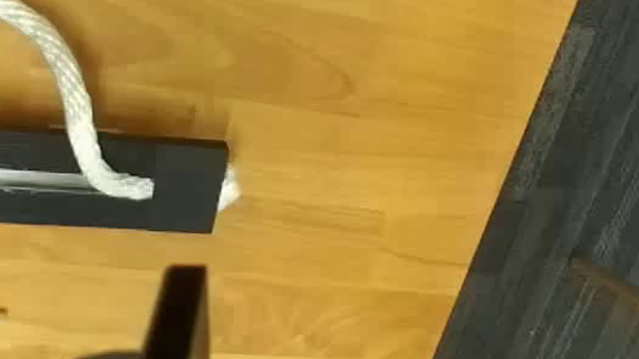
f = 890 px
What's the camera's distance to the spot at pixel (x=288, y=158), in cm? 68.6 centimeters.
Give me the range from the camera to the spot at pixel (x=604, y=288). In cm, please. 176.1 centimeters.
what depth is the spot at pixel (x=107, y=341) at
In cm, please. 71.5 centimeters.
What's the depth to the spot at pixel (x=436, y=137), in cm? 71.7 centimeters.
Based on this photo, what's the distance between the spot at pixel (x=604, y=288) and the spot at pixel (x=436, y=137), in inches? 46.0 inches.
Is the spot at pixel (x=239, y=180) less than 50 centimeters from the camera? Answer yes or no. No.
